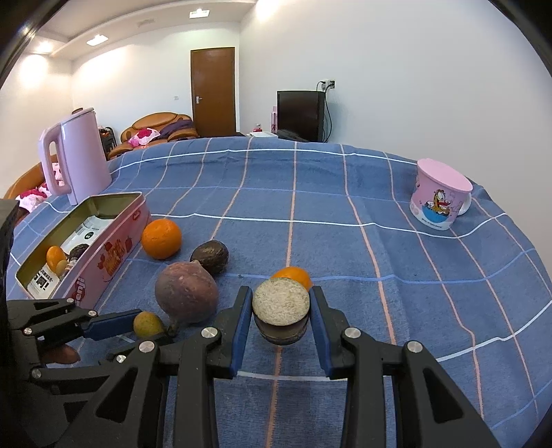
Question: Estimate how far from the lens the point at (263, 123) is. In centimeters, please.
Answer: Approx. 271.2 centimeters.

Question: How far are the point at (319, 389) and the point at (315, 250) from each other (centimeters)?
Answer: Approx. 14.0 centimeters.

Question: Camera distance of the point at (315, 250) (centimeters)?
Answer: Approx. 22.0 centimeters.

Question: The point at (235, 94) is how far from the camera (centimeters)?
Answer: Approx. 349.8 centimeters.

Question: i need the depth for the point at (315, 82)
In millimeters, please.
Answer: Approx. 1437 millimeters.

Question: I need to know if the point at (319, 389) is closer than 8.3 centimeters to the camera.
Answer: No.

